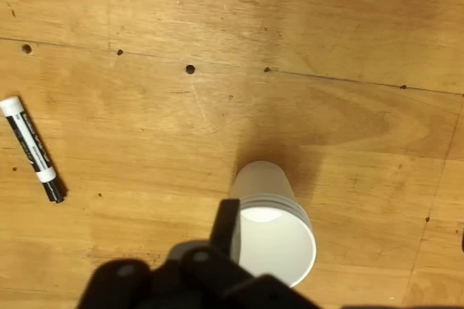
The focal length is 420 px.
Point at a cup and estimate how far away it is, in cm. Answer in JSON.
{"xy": [274, 230], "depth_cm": 35.0}
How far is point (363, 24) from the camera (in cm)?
41.4
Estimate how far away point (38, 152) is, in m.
0.436
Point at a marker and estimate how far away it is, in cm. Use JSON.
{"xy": [10, 105], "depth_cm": 41.5}
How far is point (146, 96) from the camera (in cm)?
43.3
